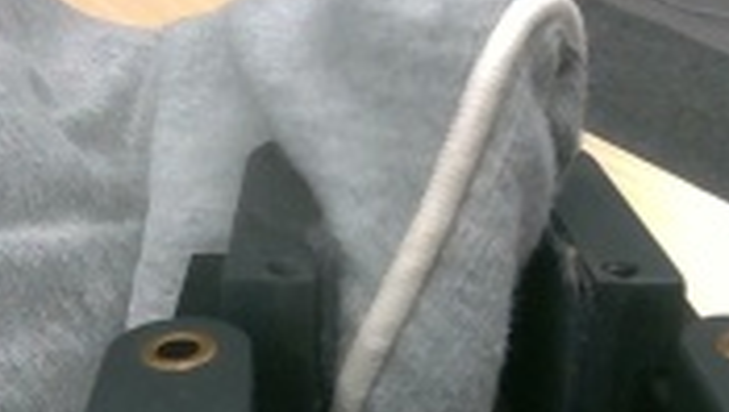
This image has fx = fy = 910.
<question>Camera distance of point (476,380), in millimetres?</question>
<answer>About 84 mm</answer>
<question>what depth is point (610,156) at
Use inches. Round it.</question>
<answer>About 18 in</answer>
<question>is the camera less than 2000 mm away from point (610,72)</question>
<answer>Yes</answer>
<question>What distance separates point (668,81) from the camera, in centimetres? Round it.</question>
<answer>About 148 cm</answer>
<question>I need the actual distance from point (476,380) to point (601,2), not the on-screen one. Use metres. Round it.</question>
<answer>About 1.65 m</answer>
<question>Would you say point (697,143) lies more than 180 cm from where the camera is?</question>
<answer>No</answer>
